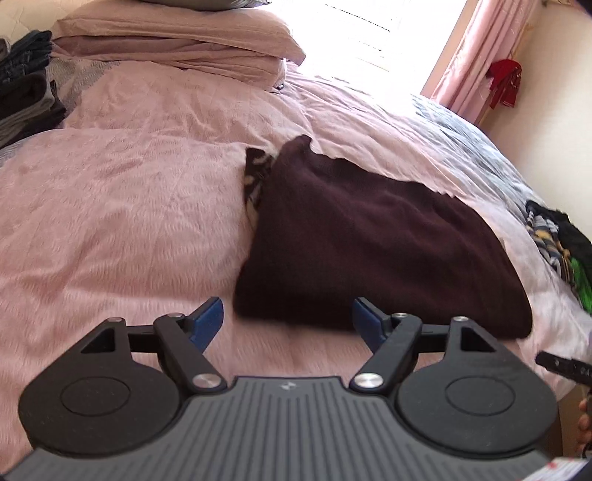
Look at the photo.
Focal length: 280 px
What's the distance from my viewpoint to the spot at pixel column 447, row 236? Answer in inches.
12.4 in

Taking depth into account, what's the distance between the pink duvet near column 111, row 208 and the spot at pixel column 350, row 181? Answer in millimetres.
295 mm

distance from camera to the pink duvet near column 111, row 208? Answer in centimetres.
22.5 cm

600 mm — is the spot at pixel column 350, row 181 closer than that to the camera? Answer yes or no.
yes

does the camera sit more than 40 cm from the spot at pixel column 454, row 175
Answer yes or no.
yes

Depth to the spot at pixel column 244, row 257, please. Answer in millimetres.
234 mm

